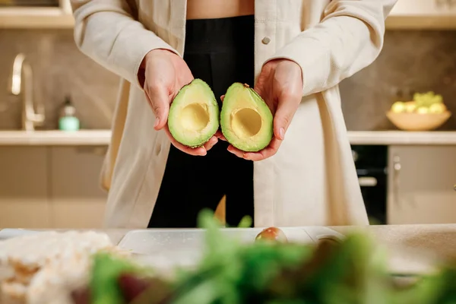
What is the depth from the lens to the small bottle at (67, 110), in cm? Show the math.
Edge pixels: (68, 95), (68, 130)
Physical span parallel to the image plane ≈ 16.1 cm
Span in pixels = 130 - 95 = 35 px
Focal length ≈ 500 px
Distance from the camera = focal length * physical span / span in pixels = 500 * 16.1 / 35 = 230.0 cm
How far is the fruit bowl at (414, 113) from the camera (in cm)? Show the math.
Edge pixels: (386, 113), (450, 113)
Physical span parallel to the image plane ≈ 28.0 cm
Span in pixels = 450 - 386 = 64 px
Distance from the camera = focal length * physical span / span in pixels = 500 * 28.0 / 64 = 218.8 cm
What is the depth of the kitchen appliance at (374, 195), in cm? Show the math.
Edge pixels: (370, 145), (370, 223)
Physical span parallel to the image plane ≈ 30.9 cm
Span in pixels = 223 - 145 = 78 px
Distance from the camera = focal length * physical span / span in pixels = 500 * 30.9 / 78 = 198.1 cm
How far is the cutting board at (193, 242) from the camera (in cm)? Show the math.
Edge pixels: (121, 240), (341, 238)
Physical span parallel to the image plane ≈ 31.6 cm
Span in pixels = sqrt((341 - 121)^2 + (240 - 238)^2) = 220 px
Distance from the camera = focal length * physical span / span in pixels = 500 * 31.6 / 220 = 71.8 cm
